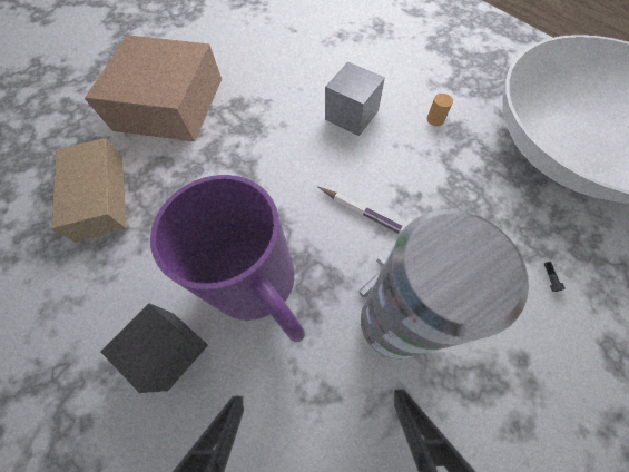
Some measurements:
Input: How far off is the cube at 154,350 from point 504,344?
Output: Measured point to point, point 504,344 and the cube at 154,350 are 24.6 centimetres apart.
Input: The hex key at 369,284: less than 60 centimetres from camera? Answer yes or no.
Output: Yes.
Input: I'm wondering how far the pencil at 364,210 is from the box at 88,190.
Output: A straight line from the box at 88,190 to the pencil at 364,210 would be 23.2 centimetres long.
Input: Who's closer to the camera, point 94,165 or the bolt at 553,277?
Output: Between point 94,165 and the bolt at 553,277, the lens is nearest to the bolt at 553,277.
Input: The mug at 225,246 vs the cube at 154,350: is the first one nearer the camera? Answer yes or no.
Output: No.
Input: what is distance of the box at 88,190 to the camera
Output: From the lens, the box at 88,190 is about 26.7 centimetres away.
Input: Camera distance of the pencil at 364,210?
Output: The image puts the pencil at 364,210 at a depth of 27.0 centimetres.
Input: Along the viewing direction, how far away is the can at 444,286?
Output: The distance between the camera and the can at 444,286 comes out to 11.3 centimetres.
